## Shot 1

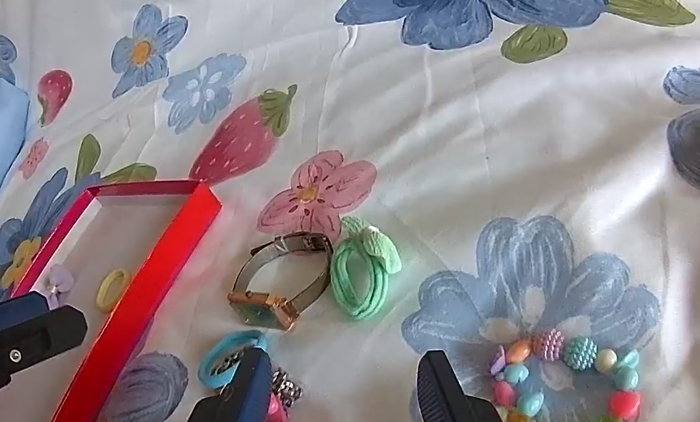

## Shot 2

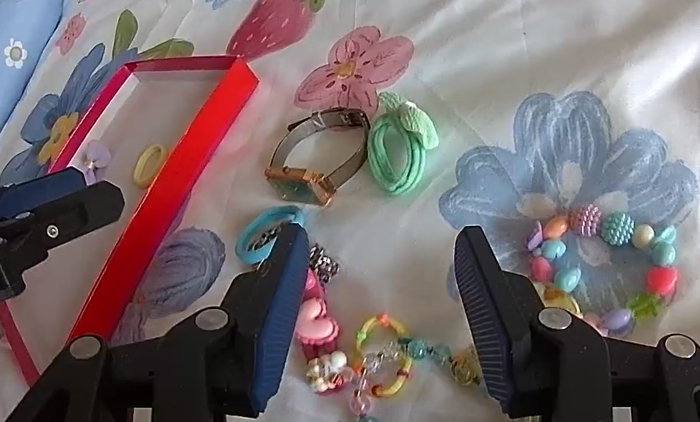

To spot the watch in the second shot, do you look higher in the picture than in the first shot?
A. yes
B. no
A
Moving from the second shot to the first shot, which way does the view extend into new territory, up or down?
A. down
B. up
B
